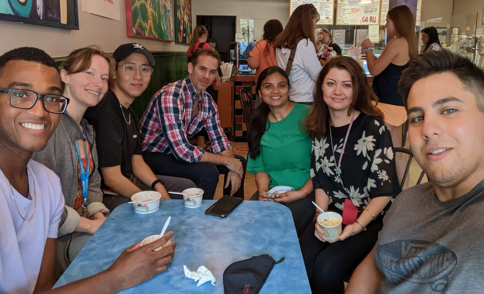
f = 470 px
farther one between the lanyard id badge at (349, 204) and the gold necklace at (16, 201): the lanyard id badge
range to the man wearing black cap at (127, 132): 245 cm
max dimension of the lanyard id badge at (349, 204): 50 cm
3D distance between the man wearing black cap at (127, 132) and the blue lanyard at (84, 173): 44 cm
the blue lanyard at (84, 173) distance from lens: 206 cm
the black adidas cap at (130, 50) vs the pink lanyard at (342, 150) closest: the pink lanyard
